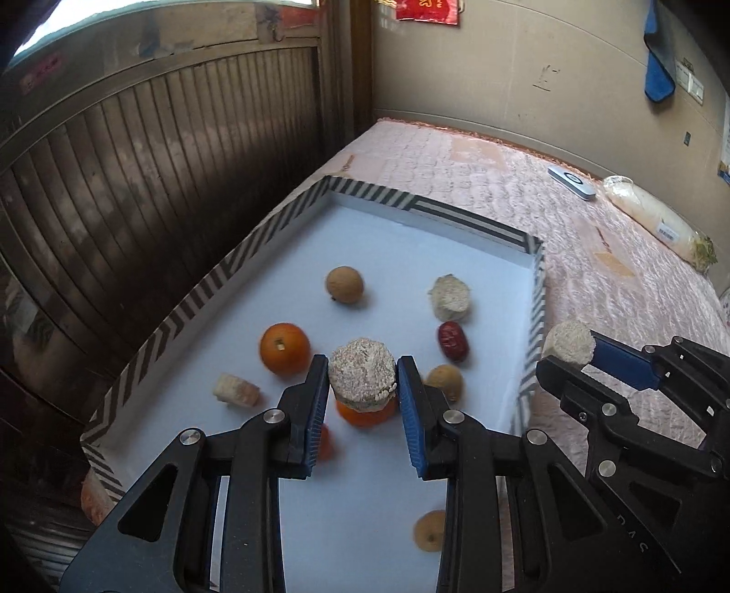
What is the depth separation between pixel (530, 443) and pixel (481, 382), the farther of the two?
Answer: 10.5 cm.
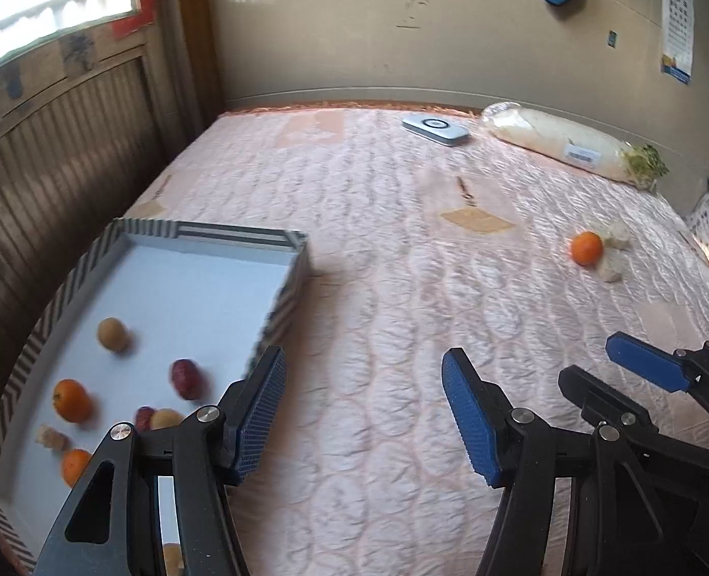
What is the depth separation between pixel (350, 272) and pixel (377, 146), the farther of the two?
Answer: 14.7 cm.
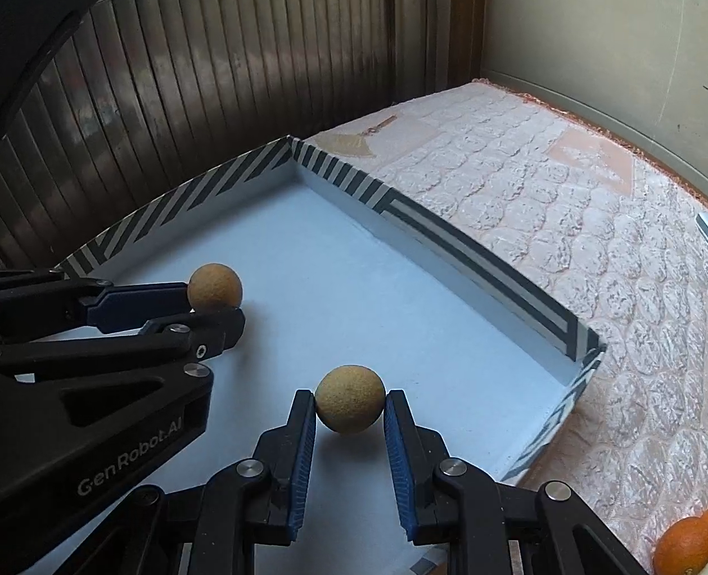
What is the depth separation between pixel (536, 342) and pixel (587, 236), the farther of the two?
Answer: 7.0 cm.
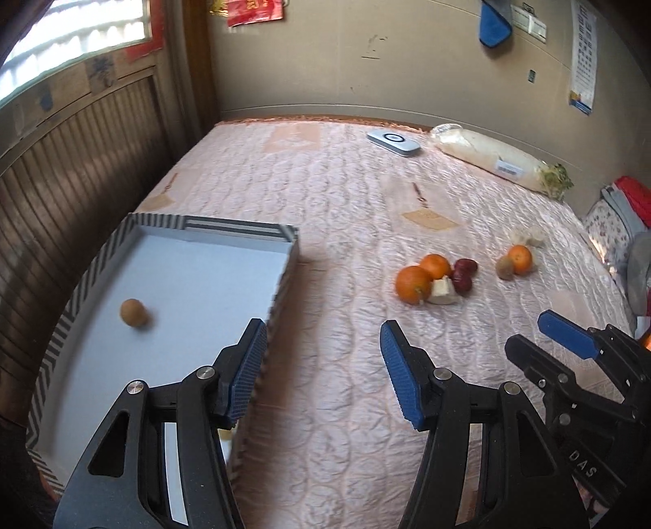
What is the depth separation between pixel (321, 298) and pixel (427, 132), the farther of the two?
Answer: 27.2 cm.
